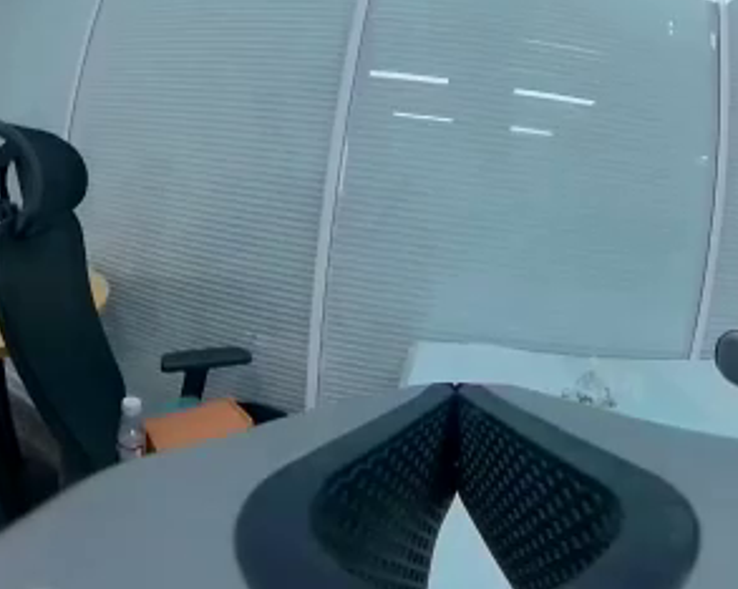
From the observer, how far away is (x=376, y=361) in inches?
43.44

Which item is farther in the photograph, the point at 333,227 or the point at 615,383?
the point at 333,227

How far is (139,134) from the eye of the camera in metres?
1.157

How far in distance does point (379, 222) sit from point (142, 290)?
846 millimetres

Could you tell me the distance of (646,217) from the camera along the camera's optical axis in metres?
0.842

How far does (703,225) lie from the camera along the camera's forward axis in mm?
803

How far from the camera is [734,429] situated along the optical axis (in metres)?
0.549

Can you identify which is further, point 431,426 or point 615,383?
point 615,383

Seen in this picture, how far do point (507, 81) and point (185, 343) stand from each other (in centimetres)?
126.3

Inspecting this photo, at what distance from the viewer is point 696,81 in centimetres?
70.8

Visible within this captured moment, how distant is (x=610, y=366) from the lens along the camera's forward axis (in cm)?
89.1

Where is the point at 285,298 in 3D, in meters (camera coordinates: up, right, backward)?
(-0.014, -0.238, -1.132)

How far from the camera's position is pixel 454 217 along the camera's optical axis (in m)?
0.966

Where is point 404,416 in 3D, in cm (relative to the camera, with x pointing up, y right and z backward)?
(-3.3, 0.9, -10.4)

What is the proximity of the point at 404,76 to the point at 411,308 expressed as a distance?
2.084ft

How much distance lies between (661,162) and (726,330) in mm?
575

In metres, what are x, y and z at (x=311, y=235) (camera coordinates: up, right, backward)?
(0.160, -0.163, -1.073)

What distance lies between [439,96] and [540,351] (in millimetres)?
754

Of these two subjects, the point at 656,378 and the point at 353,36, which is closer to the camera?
the point at 656,378

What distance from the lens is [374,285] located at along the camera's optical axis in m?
1.057

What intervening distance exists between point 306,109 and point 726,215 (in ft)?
4.197
